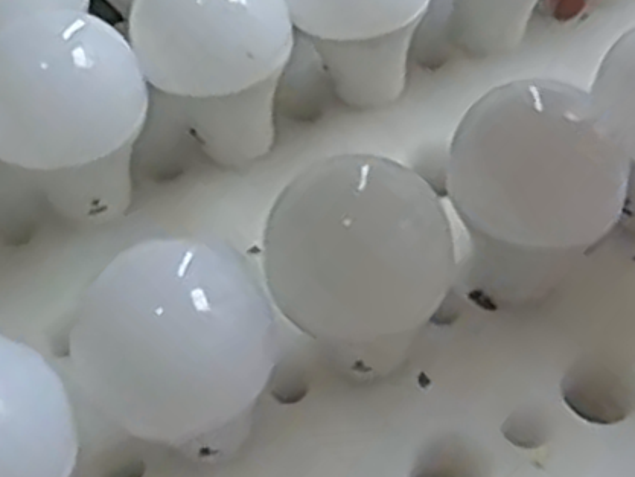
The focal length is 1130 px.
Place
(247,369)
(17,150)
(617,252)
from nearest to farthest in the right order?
(247,369)
(17,150)
(617,252)

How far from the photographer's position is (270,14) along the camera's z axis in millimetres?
461

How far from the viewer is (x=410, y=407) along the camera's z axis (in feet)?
1.456

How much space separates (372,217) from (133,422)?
0.338 feet

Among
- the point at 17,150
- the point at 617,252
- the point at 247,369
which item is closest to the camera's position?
the point at 247,369

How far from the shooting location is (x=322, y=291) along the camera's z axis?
0.383 metres

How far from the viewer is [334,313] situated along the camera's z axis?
0.384m

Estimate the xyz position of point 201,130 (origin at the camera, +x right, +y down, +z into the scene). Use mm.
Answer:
(-51, -48, 497)

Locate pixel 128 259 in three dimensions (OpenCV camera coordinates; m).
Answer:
(-0.062, 0.007, 0.374)

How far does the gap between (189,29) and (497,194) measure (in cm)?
14.3

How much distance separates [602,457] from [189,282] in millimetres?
173

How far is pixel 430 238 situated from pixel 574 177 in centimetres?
6.0

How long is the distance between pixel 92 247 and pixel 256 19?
12.2 cm

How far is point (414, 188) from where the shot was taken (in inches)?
15.49

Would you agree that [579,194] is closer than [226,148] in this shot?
Yes

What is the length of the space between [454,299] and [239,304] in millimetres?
120

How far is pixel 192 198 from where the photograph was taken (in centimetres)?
50.7

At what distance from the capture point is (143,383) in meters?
0.363

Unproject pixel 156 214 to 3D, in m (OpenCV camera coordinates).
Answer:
(-0.071, -0.011, 0.499)

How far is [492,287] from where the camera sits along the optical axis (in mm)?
469

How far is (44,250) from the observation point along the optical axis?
1.610 ft

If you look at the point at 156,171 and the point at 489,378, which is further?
the point at 156,171

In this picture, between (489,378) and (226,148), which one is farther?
(226,148)
